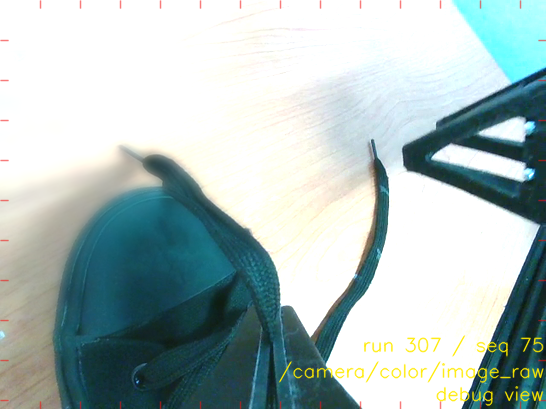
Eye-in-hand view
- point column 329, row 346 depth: 193 mm
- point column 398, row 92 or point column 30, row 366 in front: Point column 30, row 366
